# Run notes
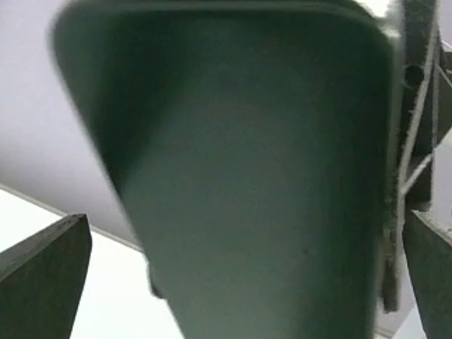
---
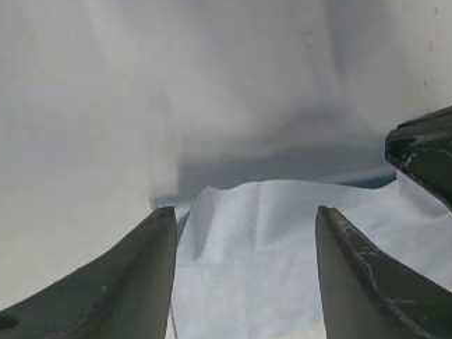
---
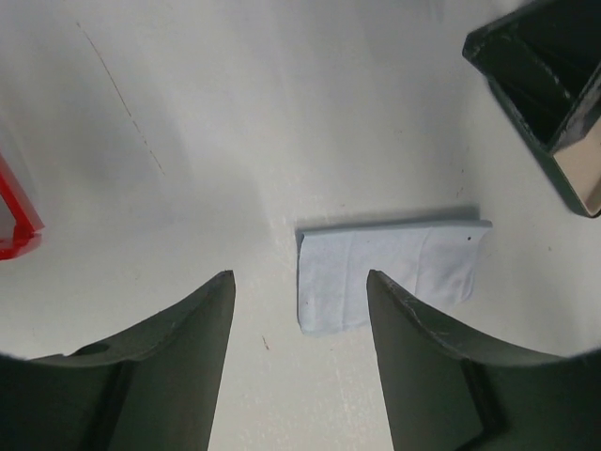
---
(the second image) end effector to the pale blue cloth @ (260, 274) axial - 14 millimetres
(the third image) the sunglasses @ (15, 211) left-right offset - 99 millimetres to the left
